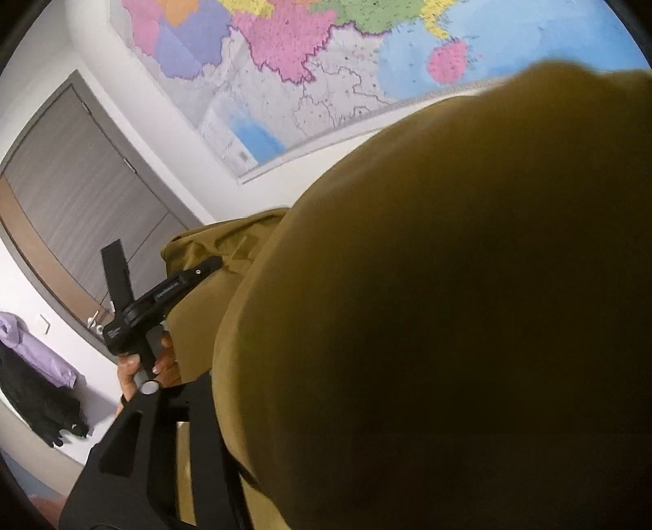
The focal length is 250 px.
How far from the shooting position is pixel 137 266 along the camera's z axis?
1050mm

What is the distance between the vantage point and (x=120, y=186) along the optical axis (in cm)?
97.2

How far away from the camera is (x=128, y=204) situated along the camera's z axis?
1.016 m

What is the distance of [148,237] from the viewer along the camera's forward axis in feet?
3.544

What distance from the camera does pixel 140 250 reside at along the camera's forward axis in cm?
106.0

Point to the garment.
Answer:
(428, 306)
